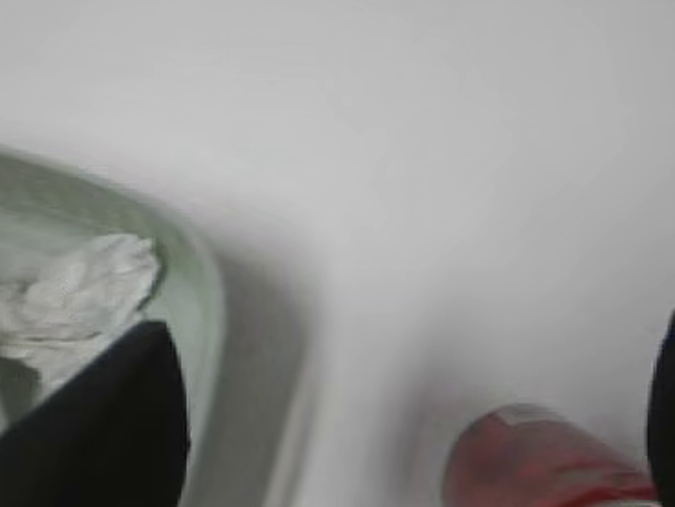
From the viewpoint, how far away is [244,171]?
12.80 inches

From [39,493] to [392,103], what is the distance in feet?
0.84

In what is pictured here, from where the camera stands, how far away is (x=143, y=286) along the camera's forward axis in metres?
0.33

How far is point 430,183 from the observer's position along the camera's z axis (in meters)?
0.32

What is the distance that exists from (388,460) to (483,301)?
6.5 centimetres

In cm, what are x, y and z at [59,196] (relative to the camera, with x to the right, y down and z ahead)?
(-9.1, -1.9, 30.7)

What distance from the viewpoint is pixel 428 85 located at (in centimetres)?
32.6

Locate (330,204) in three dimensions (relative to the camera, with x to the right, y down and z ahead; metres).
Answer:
(-0.003, -0.018, 0.323)

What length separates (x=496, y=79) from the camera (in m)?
0.33

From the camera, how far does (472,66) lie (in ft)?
1.07

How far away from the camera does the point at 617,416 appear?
1.034 feet

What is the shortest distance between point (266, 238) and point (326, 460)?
8.0 centimetres

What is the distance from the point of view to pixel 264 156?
1.067ft

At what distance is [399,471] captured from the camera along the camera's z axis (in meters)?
0.32

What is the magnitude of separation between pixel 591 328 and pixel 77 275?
18.3 centimetres

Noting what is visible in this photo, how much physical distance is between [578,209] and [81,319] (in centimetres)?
18.1

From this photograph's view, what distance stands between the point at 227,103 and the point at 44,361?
110mm

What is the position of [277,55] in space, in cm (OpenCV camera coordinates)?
(-2.2, -7.2, 32.7)
